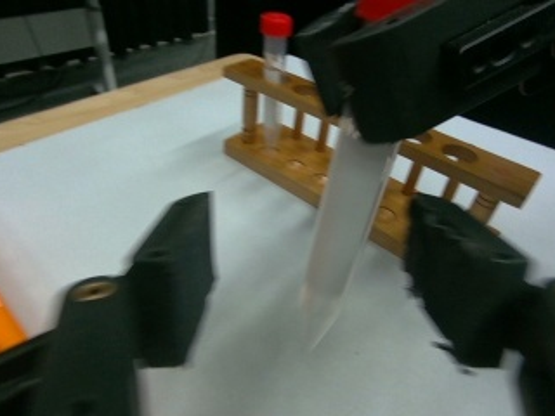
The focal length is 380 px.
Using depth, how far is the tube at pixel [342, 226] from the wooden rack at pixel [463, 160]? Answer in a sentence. The tube at pixel [342, 226] and the wooden rack at pixel [463, 160] sit about 17.3 cm from each other.
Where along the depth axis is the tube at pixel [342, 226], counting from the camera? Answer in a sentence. The tube at pixel [342, 226] appears at a camera distance of 10.5 cm.
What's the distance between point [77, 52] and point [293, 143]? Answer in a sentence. Measured in 3D, the distance from point [77, 52] to point [293, 143] is 206.3 cm.
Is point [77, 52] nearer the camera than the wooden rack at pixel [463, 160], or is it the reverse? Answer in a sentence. Of point [77, 52] and the wooden rack at pixel [463, 160], the one in front from the camera's view is the wooden rack at pixel [463, 160].
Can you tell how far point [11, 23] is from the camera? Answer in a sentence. The distance between the camera and point [11, 23] comes out to 135.7 cm.
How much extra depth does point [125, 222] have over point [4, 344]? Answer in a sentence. With point [4, 344] set to zero depth, point [125, 222] sits at 12.8 cm.
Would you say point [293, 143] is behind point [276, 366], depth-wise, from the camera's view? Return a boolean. True
